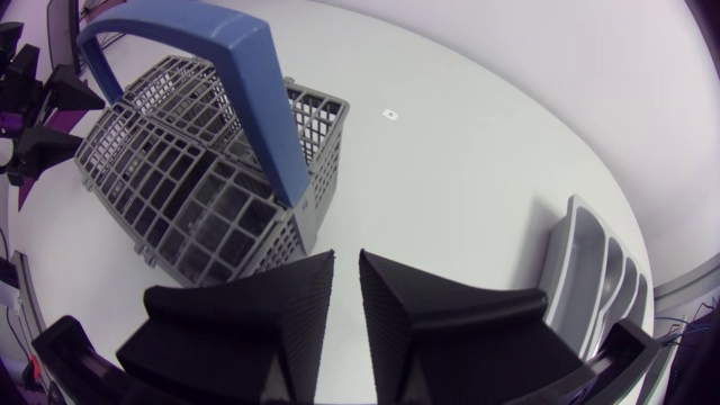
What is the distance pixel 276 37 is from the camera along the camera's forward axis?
40.7 cm

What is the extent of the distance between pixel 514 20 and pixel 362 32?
0.298m

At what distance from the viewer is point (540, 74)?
36.2cm

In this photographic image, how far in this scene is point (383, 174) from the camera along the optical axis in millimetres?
282

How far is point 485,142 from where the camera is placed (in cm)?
32.0

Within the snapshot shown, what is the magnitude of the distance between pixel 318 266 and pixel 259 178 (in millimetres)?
74

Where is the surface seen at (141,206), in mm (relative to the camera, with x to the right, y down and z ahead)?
(-127, 10, 118)

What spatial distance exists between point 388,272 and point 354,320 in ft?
0.545

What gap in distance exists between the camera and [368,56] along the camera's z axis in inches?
15.29

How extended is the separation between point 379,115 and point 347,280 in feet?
0.690

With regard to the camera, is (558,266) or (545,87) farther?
(545,87)

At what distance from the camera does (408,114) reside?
0.330m

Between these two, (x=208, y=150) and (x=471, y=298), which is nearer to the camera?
(x=471, y=298)

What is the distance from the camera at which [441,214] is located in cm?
26.5

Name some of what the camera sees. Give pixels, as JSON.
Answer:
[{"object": "basket", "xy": [191, 191]}]

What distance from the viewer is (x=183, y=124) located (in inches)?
5.99

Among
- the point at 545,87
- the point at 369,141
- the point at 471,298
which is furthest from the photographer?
the point at 545,87

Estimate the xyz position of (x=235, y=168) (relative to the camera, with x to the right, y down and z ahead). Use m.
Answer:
(-0.066, -0.012, 0.138)
